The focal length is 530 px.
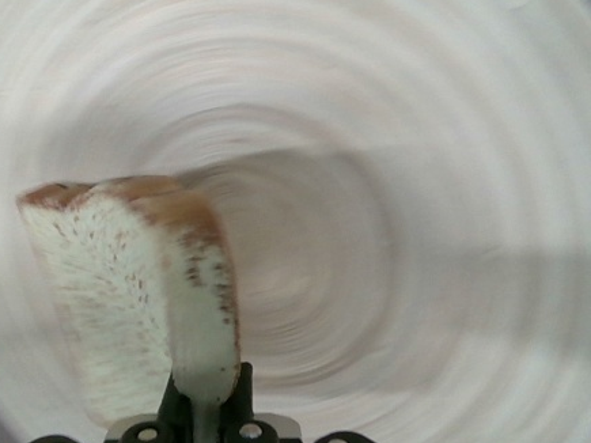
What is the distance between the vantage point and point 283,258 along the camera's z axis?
229mm

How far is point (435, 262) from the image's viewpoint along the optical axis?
21.8 centimetres

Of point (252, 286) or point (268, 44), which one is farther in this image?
point (252, 286)

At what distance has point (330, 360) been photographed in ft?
0.786

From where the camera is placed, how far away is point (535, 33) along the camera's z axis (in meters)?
0.184

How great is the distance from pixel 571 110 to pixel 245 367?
141 millimetres

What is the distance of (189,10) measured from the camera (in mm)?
198

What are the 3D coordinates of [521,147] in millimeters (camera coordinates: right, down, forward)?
(81, -27, 198)

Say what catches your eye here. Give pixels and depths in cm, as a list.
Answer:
- plate [420,144]: 20.4 cm
- slice [135,287]: 14.7 cm

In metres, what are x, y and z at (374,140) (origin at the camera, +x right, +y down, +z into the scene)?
(0.030, -0.031, 0.205)

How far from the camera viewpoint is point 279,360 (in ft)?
0.796

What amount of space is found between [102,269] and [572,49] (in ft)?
0.563

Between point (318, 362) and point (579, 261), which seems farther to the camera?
point (318, 362)

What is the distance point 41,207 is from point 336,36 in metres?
0.121

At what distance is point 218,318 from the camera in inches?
4.93

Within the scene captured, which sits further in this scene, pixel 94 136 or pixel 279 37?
pixel 94 136

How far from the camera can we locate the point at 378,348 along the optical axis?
23.5cm

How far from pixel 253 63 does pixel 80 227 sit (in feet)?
0.297
